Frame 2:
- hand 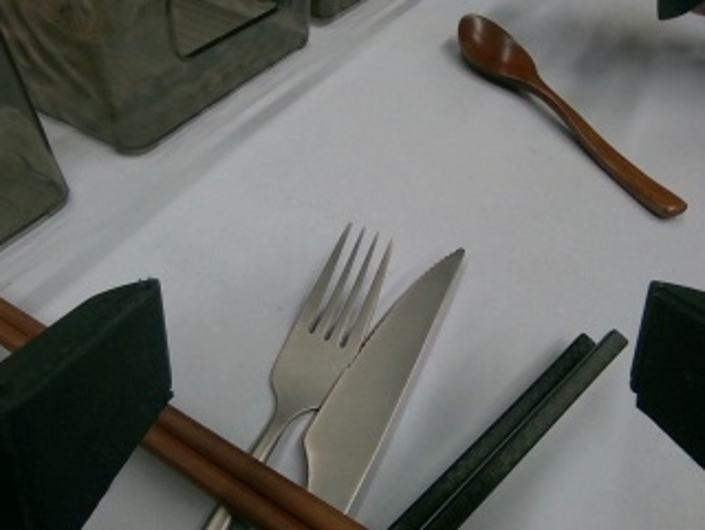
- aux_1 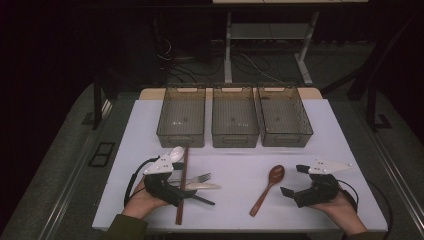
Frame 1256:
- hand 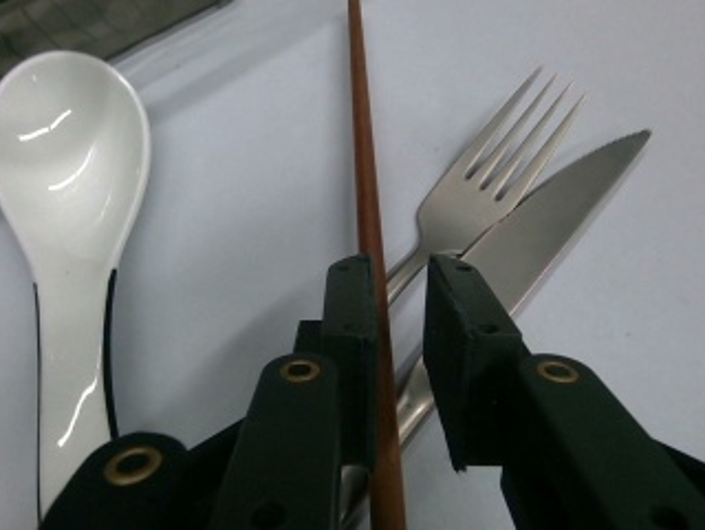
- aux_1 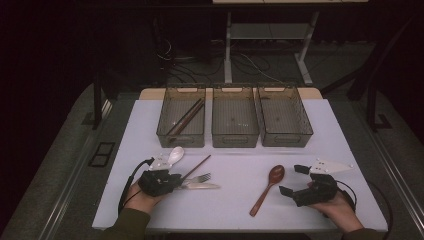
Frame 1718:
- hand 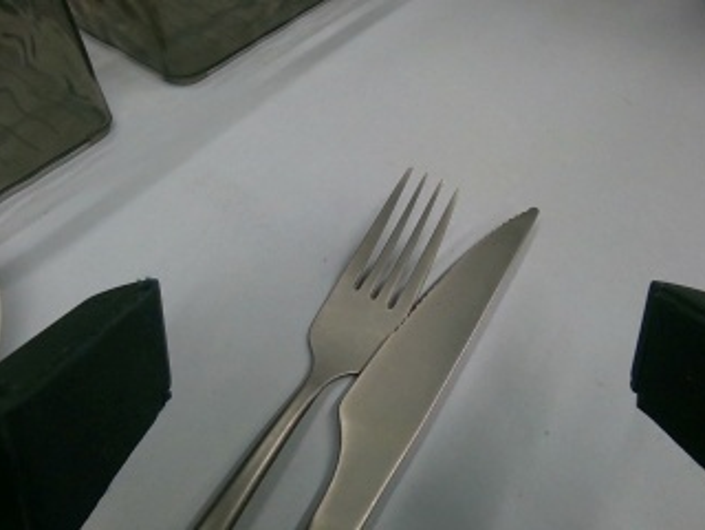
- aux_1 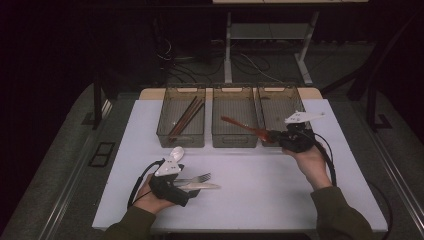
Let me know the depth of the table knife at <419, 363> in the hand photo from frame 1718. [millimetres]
131 millimeters
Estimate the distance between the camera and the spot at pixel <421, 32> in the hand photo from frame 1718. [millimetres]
238 millimeters
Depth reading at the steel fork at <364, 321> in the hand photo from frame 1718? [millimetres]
139 millimeters
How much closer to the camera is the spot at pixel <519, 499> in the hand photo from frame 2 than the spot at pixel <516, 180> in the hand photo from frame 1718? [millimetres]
47 millimeters
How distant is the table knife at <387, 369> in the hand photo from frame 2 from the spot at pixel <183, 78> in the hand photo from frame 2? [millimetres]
158 millimeters
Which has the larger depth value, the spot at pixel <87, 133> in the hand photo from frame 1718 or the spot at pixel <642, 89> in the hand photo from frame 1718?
the spot at pixel <642, 89> in the hand photo from frame 1718
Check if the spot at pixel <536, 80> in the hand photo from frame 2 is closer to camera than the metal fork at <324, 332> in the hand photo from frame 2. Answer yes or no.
no
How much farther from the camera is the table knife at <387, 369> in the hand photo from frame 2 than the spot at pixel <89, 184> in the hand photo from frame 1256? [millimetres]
26 millimeters
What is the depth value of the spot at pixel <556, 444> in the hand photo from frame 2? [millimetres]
146 millimeters
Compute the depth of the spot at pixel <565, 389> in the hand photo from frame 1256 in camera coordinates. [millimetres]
65 millimeters
